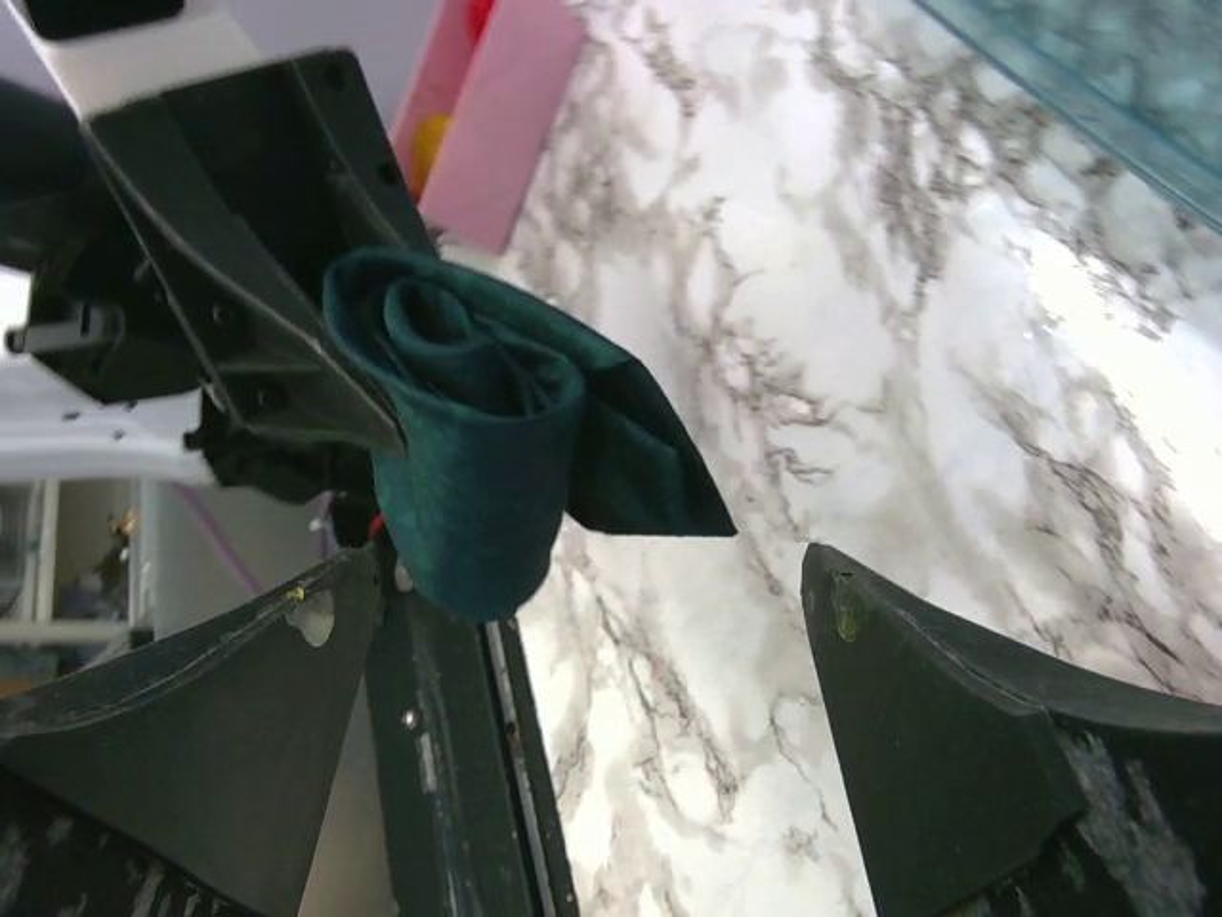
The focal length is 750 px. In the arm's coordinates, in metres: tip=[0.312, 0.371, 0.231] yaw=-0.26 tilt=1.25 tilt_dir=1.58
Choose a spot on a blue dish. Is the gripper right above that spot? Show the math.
Blue dish: pixel (1127, 67)
Where the gripper would land: (922, 619)
Gap right in the picture ≈ 0.110 m
Gap up in the picture ≈ 0.206 m
Picture right, in the arm's axes = (cos(yaw), sin(yaw)) = (cos(-0.26), sin(-0.26)) = (0.966, -0.257)
Picture up, in the arm's axes = (-sin(yaw), cos(yaw)) = (0.257, 0.966)
Move = gap right × picture right + gap up × picture up = 0.110 × (0.966, -0.257) + 0.206 × (0.257, 0.966) = (0.159, 0.171) m
Goal = tip + move = (0.312, 0.371) + (0.159, 0.171) = (0.471, 0.542) m
Length of the move = √(0.159² + 0.171²) = 0.233 m
Lined up (within 0.02 m)? 0.233 ≥ 0.02, so no
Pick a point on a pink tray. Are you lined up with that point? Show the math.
Pink tray: pixel (499, 86)
Where the gripper would land: (922, 619)
Gap right in the picture ≈ -0.203 m
Gap up in the picture ≈ 0.346 m
Picture right, in the arm's axes = (cos(yaw), sin(yaw)) = (cos(-0.26), sin(-0.26)) = (0.966, -0.257)
Picture up, in the arm's axes = (-sin(yaw), cos(yaw)) = (0.257, 0.966)
Move = gap right × picture right + gap up × picture up = -0.203 × (0.966, -0.257) + 0.346 × (0.257, 0.966) = (-0.107, 0.386) m
Goal = tip + move = (0.312, 0.371) + (-0.107, 0.386) = (0.205, 0.757) m
Length of the move = √((-0.107)² + 0.386²) = 0.401 m
Lined up (within 0.02 m)? 0.401 ≥ 0.02, so no
